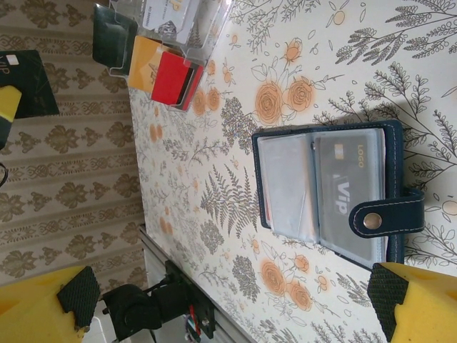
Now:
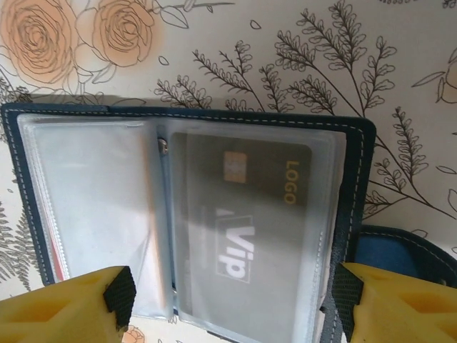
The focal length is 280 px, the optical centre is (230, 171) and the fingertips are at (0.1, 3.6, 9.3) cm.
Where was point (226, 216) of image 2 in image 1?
[336, 178]
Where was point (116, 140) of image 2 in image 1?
[292, 144]
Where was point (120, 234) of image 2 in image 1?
[293, 191]
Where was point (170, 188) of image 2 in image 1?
[316, 166]
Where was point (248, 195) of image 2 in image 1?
[345, 165]
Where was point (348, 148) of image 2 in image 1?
[386, 136]
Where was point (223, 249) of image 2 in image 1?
[337, 197]
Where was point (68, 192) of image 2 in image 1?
[273, 171]
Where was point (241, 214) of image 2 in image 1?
[343, 175]
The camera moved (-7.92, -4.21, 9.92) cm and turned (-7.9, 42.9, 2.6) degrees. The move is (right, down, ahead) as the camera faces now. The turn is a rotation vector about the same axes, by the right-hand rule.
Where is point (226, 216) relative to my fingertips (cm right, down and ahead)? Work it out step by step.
Match in image 1: (336, 178)
Lens distortion: small
Corrected for the turn = (336, 178) rotated by (7.9, -42.9, -2.6) degrees = (115, 137)
Disparity in x = 115 - 226 = -111 px
Pixels from centre = 115 - 230 = -115 px
Depth = (focal length · move right - pixels from centre · move ahead) / disparity = (280 · (-7.92) - (-115) · 9.92) / (-111) = (-2217.6 - (-1140.8)) / (-111) = -1076.8 / (-111) = 9.7 cm
Right of the camera = (x - centre x) · depth / focal length = (226 - 230) · 9.7 / 280 = -0.1 cm
Down from the camera = (y - centre y) · depth / focal length = (216 - 171) · 9.7 / 280 = 1.6 cm
From the fingertips = (right, down, depth) - fingertips = (-0.1, 1.6, 9.7) - (0.1, 3.6, 9.3) = (-0.2, -2.0, 0.4) cm
Would closing now pinch that exact spot? maybe
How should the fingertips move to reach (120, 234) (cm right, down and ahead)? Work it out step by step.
Match in image 1: (293, 191)
Lens distortion: small
Corrected for the turn = (293, 191) rotated by (7.9, -42.9, -2.6) degrees = (67, 153)
Disparity in y = 153 - 234 = -81 px
Pixels from centre = 153 - 171 = -18 px
Depth = (focal length · move down - pixels from centre · move ahead) / disparity = (280 · (-4.21) - (-18) · 9.92) / (-81) = (-1178.8 - (-178.56)) / (-81) = -1000.24 / (-81) = 12.3 cm
Right of the camera = (x - centre x) · depth / focal length = (120 - 230) · 12.3 / 280 = -4.8 cm
Down from the camera = (y - centre y) · depth / focal length = (234 - 171) · 12.3 / 280 = 2.8 cm
From the fingertips = (right, down, depth) - fingertips = (-4.8, 2.8, 12.3) - (0.1, 3.6, 9.3) = (-4.9, -0.8, 3.0) cm
Would closing now pinch that exact spot? no
